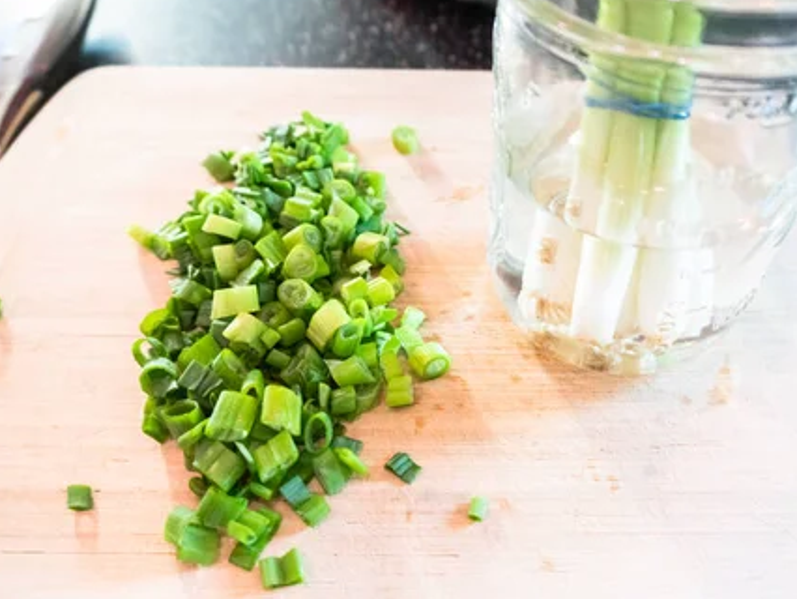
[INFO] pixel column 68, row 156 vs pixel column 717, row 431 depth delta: 7cm
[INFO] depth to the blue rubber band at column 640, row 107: 30cm
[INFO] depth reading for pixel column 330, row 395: 34cm
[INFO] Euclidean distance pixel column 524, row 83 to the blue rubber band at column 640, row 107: 5cm
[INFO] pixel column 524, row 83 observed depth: 34cm
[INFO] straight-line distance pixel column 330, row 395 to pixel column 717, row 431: 10cm
